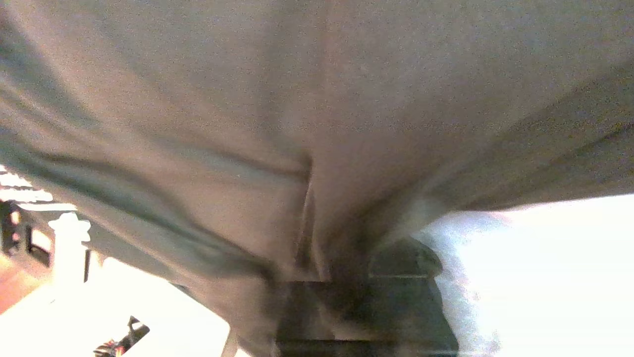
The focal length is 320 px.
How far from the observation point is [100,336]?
1.276 ft

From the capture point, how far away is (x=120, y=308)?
399 millimetres

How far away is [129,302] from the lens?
0.404 m
